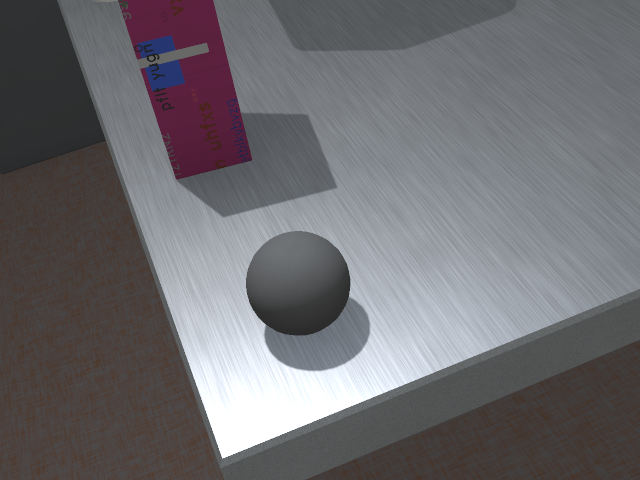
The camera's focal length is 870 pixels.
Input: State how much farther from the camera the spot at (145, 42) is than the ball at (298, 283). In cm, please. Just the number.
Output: 6.7
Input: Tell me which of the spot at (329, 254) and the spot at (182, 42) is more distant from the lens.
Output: spot at (182, 42)
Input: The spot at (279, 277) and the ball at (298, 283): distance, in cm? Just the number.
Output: 0.7
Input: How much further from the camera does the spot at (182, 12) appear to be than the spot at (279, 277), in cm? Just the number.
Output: 6.1
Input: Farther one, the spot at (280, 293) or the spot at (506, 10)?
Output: spot at (506, 10)
